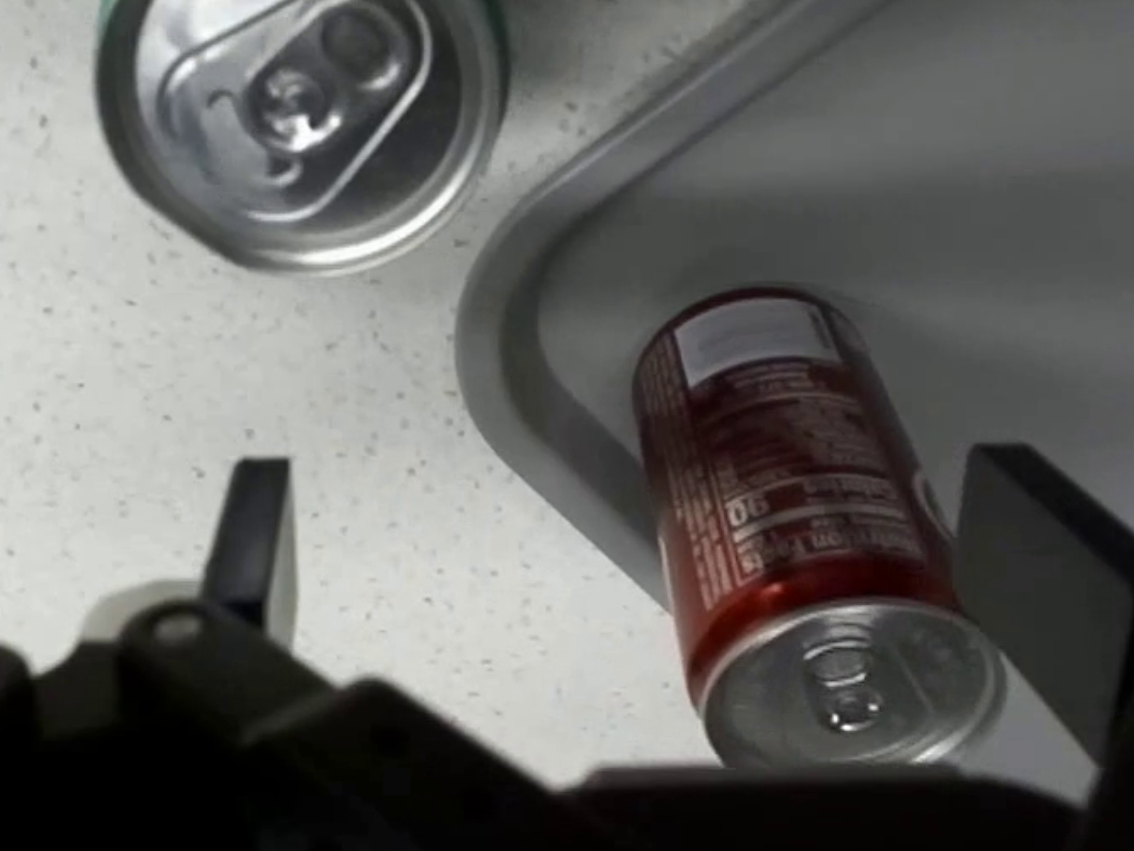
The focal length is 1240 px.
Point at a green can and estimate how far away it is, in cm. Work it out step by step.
Location: (304, 66)
Endpoints: (100, 19), (500, 19)
Size in the image = 500 − 100 = 400 px
Real size ≈ 5.1 cm
Distance from the camera = focal length × real size ÷ size in the image = 1240 × 5.1 ÷ 400 = 15.8 cm
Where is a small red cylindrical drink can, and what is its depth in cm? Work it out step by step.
Location: (838, 660)
Endpoints: (670, 595), (926, 487)
Size in the image = √((926 − 670)² + (595 − 487)²) = 278 px
Real size ≈ 5.3 cm
Distance from the camera = focal length × real size ÷ size in the image = 1240 × 5.3 ÷ 278 = 23.6 cm
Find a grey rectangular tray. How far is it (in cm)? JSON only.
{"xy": [1080, 139], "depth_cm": 27.2}
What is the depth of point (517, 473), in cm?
33.7
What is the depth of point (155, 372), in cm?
32.0
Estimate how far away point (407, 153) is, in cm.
16.6
